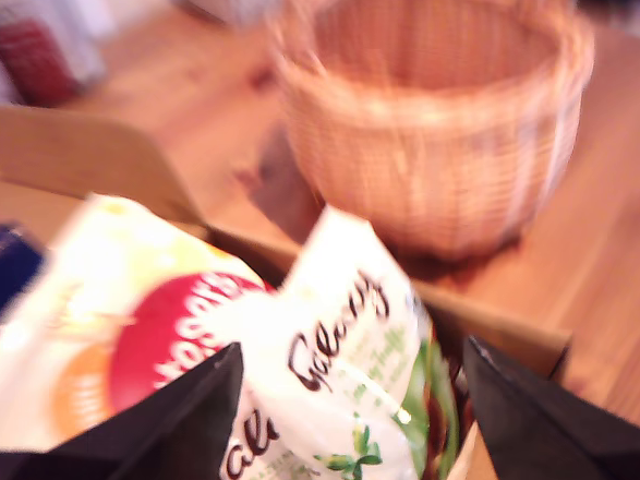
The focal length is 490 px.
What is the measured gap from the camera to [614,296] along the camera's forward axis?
1.006 ft

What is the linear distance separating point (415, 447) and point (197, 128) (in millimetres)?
355

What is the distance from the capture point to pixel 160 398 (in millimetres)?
99

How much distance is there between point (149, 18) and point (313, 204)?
1.287 ft

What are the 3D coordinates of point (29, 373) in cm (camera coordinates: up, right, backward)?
(-5.0, -10.9, -18.9)

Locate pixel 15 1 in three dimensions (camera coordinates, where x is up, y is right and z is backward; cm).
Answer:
(19.8, -25.3, -42.0)

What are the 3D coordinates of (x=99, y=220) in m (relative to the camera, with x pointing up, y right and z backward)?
(0.009, -0.103, -0.236)

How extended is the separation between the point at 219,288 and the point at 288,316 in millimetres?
48

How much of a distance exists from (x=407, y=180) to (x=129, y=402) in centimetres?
17.1

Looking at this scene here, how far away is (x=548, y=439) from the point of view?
86mm

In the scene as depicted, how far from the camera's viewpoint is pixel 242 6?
0.555 m

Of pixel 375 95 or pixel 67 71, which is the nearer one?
pixel 375 95

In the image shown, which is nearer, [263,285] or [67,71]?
[263,285]

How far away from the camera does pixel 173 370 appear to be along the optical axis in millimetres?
214

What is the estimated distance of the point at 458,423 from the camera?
0.762 feet

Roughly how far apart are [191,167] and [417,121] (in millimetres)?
237

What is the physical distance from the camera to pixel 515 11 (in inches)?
12.97

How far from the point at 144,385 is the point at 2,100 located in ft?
1.124

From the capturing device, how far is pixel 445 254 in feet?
1.021

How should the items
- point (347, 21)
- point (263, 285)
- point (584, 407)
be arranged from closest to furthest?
1. point (584, 407)
2. point (263, 285)
3. point (347, 21)

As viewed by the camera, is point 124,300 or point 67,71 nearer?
point 124,300

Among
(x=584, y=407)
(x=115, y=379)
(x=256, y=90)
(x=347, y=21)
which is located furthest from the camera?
(x=256, y=90)

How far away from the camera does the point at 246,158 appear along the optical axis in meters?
0.425
